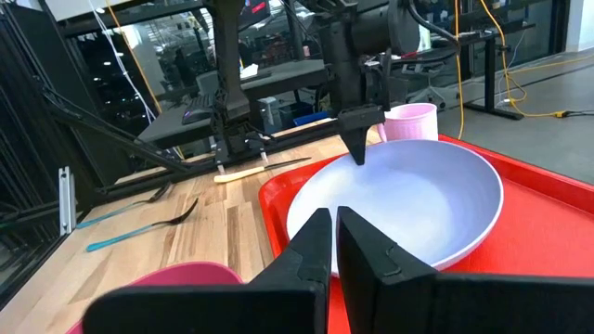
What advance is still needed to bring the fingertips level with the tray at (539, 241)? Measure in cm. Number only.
16.3
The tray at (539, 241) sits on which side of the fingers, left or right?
right
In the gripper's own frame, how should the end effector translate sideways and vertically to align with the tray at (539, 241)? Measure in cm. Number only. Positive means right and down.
(23.1, 12.2)
